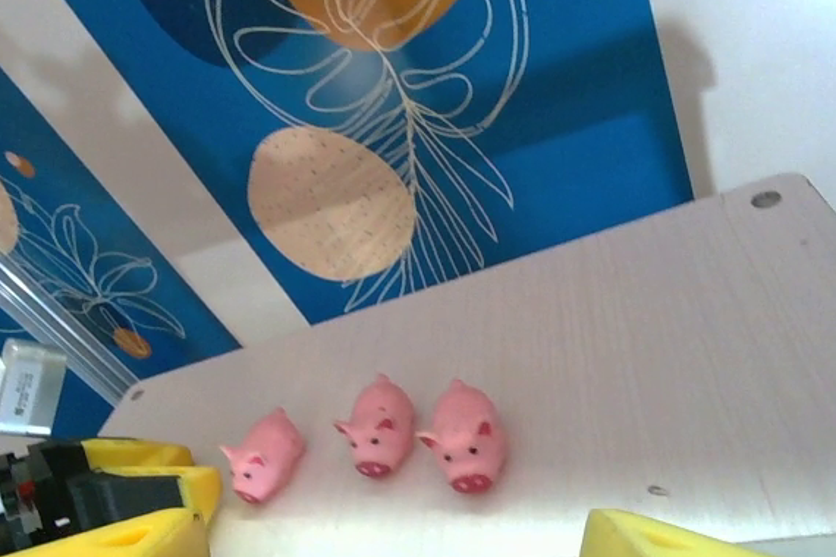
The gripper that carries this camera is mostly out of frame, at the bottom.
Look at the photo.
Do we move right or left to line up with the piglet at (264,460)? Tell me briefly.
Hmm, left.

